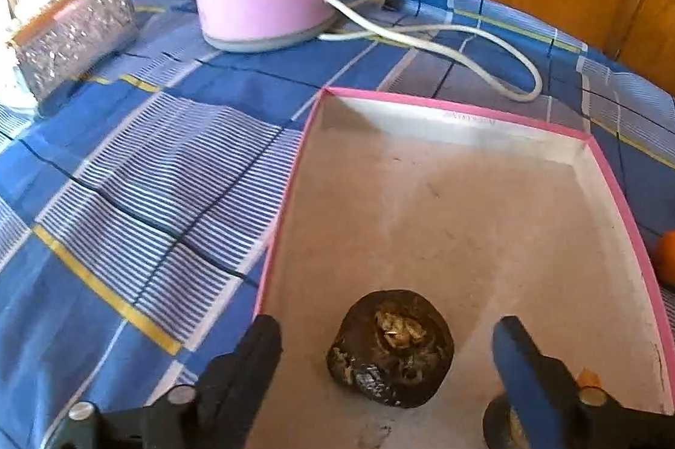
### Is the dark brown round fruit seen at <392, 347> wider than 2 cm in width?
yes

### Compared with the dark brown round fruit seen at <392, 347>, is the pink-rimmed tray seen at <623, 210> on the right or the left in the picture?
right

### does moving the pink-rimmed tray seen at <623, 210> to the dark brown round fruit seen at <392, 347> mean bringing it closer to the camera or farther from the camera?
closer

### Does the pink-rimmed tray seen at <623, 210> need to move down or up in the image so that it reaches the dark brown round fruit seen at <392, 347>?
down

